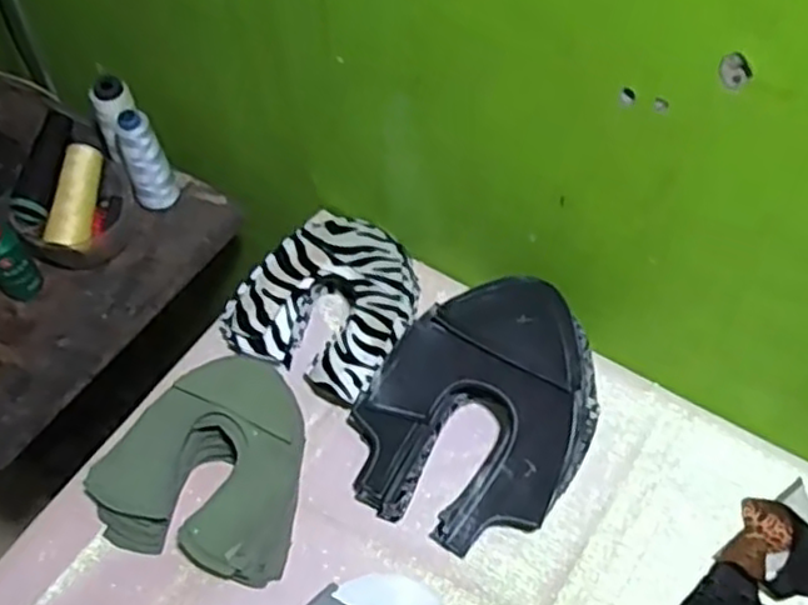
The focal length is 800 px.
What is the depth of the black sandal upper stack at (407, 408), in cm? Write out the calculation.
Edge pixels: (464, 290), (462, 557)
Physical size ≈ 23.8 cm
Apparent size = √((464 - 462)² + (557 - 290)²) = 267 px
Depth = focal length × physical size / apparent size = 800 × 23.8 / 267 = 71.3 cm
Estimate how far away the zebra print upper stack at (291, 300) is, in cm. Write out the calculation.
Edge pixels: (373, 225), (280, 368)
Physical size ≈ 16.6 cm
Apparent size = √((373 - 280)² + (368 - 225)²) = 171 px
Depth = focal length × physical size / apparent size = 800 × 16.6 / 171 = 77.7 cm
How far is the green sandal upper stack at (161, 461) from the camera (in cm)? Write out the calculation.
Edge pixels: (234, 355), (236, 583)
Physical size ≈ 20.0 cm
Apparent size = √((236 - 234)² + (583 - 355)²) = 228 px
Depth = focal length × physical size / apparent size = 800 × 20.0 / 228 = 70.2 cm
